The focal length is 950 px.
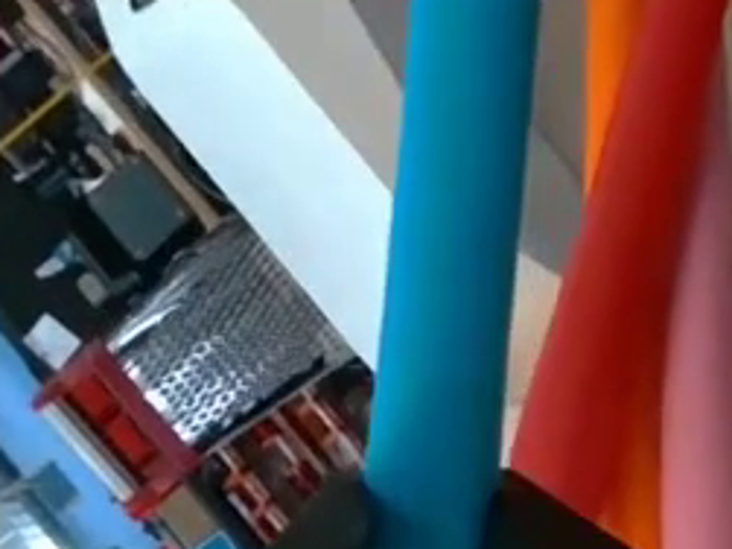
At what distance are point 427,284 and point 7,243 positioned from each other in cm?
473.2

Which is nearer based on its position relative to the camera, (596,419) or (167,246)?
(596,419)

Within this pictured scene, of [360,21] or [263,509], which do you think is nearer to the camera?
[360,21]

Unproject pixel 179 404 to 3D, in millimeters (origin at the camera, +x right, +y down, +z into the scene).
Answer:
(-131, 91, 649)

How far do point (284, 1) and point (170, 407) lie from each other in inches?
15.43

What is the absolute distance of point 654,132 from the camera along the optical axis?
0.120 meters

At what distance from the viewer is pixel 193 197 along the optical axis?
2310mm

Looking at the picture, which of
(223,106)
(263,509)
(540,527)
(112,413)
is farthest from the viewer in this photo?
(263,509)

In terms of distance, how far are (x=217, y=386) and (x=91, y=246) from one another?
1743mm

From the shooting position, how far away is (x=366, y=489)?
9.8cm

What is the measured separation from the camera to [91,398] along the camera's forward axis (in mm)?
653

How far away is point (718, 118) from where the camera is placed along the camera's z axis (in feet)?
0.409

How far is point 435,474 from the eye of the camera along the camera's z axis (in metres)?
0.095

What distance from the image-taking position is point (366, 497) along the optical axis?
0.096 m

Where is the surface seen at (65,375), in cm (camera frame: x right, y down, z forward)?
(-21.1, 7.1, 65.0)

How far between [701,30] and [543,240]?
8.41 inches

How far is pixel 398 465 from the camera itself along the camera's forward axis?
96 mm

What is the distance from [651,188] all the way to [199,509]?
2.272 metres

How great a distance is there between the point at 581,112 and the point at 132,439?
0.458 m

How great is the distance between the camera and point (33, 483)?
4332 millimetres

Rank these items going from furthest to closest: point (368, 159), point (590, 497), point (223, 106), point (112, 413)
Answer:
point (112, 413)
point (223, 106)
point (368, 159)
point (590, 497)

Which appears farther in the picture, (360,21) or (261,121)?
(261,121)

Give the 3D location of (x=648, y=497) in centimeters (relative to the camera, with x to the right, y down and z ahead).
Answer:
(3.5, 2.8, 11.8)
